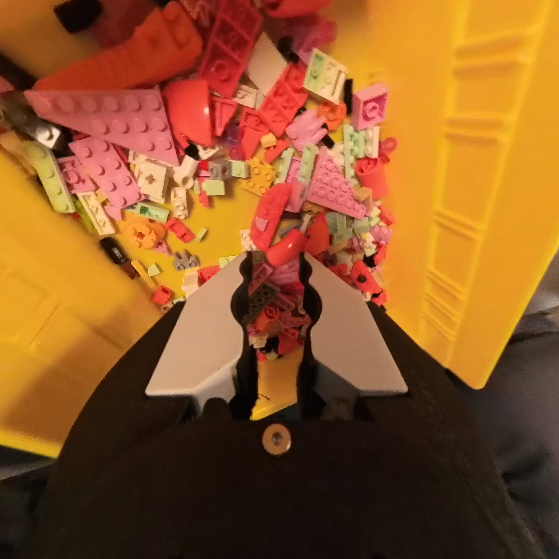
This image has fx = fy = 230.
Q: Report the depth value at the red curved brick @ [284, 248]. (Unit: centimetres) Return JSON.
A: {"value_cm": 15.5}
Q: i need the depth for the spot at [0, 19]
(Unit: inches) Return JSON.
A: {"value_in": 3.3}
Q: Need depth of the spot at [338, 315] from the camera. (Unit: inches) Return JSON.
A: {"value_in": 3.5}
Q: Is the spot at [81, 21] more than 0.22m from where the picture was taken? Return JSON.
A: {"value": false}
